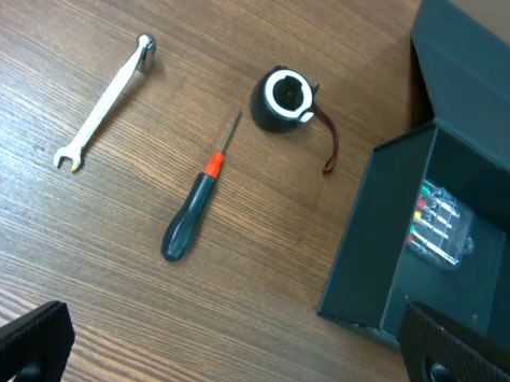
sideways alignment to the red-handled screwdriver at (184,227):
left 4.2cm
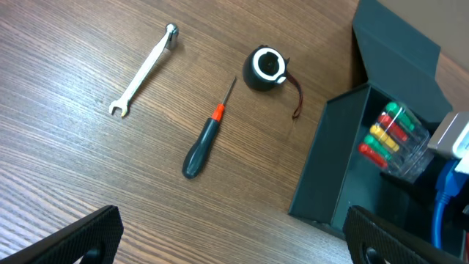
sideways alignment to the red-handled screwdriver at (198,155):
left 4.2cm
